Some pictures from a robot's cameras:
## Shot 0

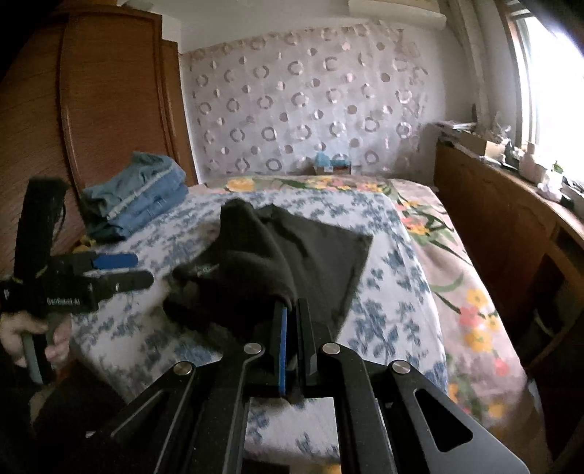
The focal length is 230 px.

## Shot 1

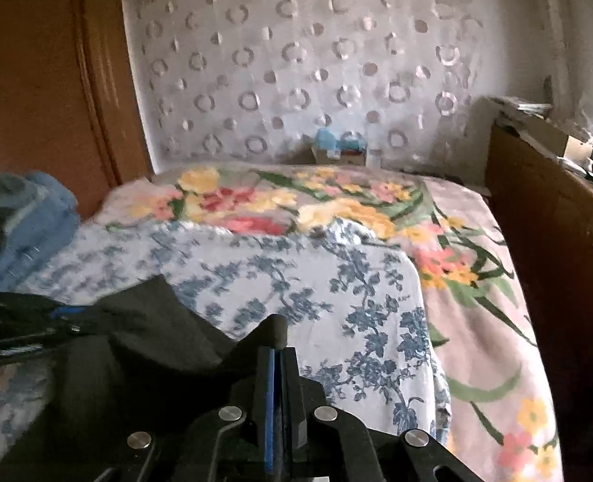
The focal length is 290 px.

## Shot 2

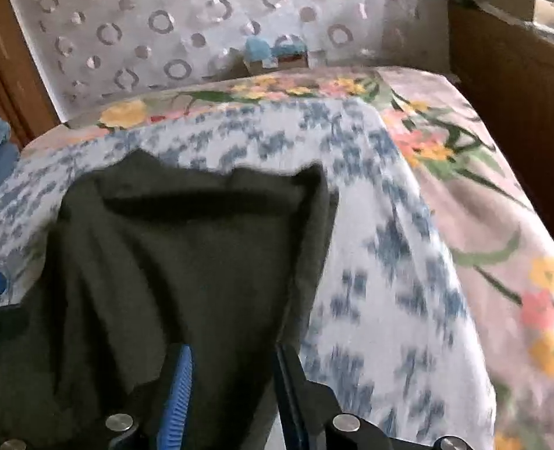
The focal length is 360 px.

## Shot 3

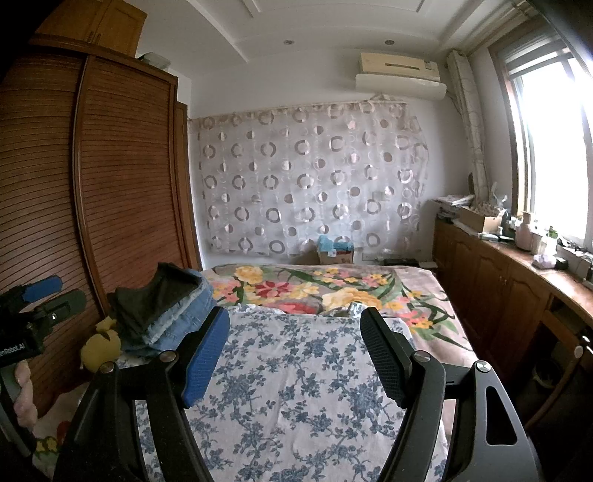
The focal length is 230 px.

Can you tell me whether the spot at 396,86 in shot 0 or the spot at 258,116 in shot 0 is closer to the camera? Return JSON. {"answer": "spot at 396,86 in shot 0"}
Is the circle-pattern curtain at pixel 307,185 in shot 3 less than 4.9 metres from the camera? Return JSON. {"answer": true}
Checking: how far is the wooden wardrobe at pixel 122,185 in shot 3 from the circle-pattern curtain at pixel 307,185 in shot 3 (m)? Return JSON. {"answer_m": 1.55}
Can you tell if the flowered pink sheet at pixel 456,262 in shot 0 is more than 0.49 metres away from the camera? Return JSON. {"answer": true}
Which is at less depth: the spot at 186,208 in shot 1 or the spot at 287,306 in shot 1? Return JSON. {"answer": "spot at 287,306 in shot 1"}
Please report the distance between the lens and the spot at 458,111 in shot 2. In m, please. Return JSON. {"answer_m": 0.94}
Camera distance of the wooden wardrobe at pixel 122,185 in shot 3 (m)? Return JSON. {"answer_m": 0.84}
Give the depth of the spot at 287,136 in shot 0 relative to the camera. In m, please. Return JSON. {"answer_m": 1.90}
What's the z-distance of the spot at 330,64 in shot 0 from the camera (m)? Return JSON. {"answer_m": 1.43}
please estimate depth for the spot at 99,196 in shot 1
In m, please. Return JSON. {"answer_m": 1.09}
